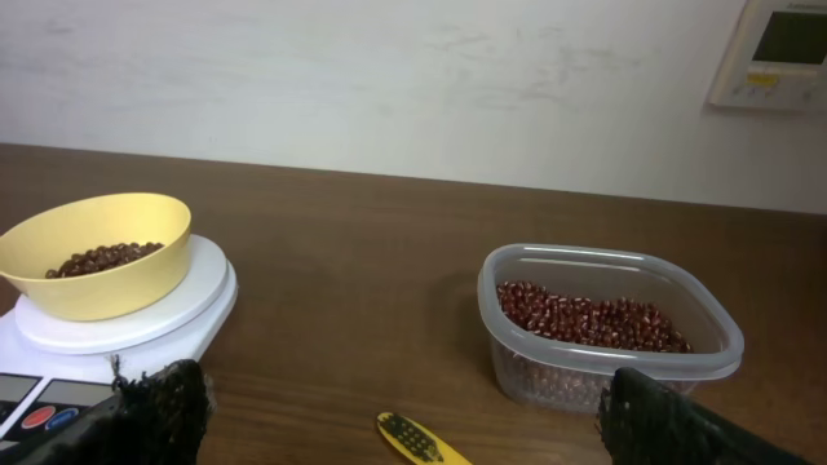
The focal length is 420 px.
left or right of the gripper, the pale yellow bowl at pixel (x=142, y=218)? Left
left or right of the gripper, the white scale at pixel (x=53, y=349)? Left
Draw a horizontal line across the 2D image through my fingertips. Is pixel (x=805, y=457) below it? Yes
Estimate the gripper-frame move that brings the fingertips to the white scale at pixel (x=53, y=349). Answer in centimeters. Left 23.6 cm, down 11.3 cm, forward 14.3 cm
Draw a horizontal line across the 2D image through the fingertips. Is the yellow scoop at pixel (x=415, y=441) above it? No
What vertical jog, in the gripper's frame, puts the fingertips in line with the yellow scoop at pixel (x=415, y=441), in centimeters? Down 14.9 cm
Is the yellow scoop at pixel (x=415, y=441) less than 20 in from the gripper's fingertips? Yes
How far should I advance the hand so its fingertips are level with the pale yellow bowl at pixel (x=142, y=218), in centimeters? 25.3 cm
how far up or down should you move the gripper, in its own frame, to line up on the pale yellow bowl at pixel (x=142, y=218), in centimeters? Down 6.6 cm
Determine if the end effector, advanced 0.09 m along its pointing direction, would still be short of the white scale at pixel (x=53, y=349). Yes
